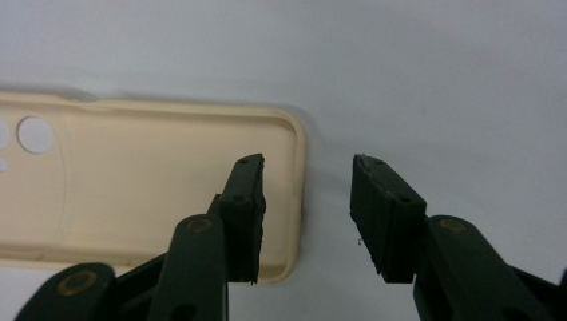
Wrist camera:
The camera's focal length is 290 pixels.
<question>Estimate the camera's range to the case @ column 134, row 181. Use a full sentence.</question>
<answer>The camera is separated from the case @ column 134, row 181 by 5.5 in.</answer>
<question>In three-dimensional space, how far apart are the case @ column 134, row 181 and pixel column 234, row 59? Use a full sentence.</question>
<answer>The estimated distance from pixel column 234, row 59 to the case @ column 134, row 181 is 3.0 in.</answer>
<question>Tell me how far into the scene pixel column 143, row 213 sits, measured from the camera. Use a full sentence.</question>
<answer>Measured from the camera, pixel column 143, row 213 is 5.6 in away.</answer>
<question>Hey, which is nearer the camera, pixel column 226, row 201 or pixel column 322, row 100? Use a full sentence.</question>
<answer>Of pixel column 226, row 201 and pixel column 322, row 100, the lower depth value goes to pixel column 226, row 201.</answer>
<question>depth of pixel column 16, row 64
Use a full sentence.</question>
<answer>Measured from the camera, pixel column 16, row 64 is 5.3 in away.</answer>
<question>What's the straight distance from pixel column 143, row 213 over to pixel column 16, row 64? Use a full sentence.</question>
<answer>Measured point to point, pixel column 143, row 213 and pixel column 16, row 64 are 3.6 in apart.</answer>
